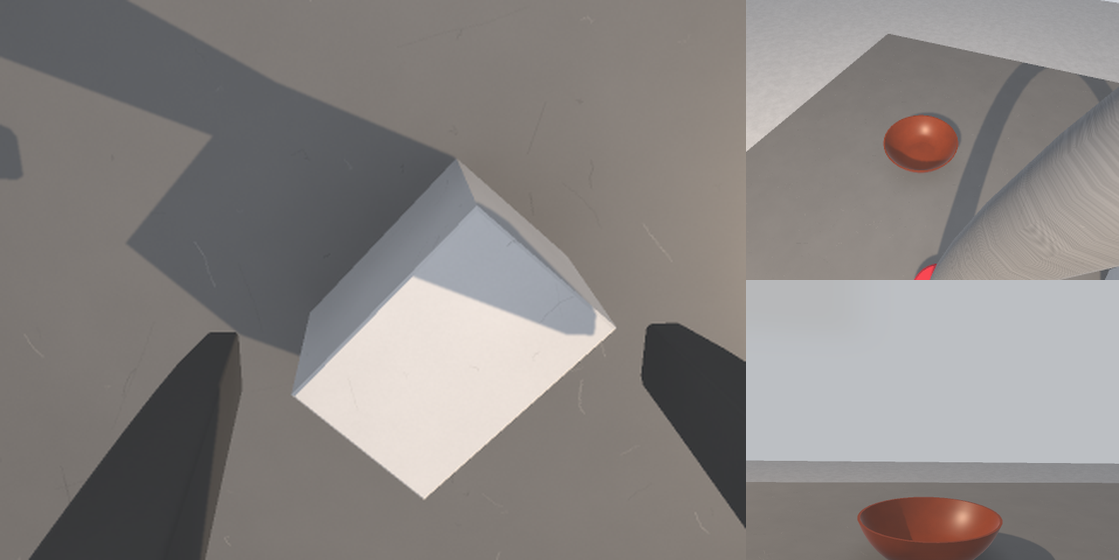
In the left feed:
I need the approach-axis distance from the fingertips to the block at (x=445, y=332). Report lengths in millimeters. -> ~13 millimeters
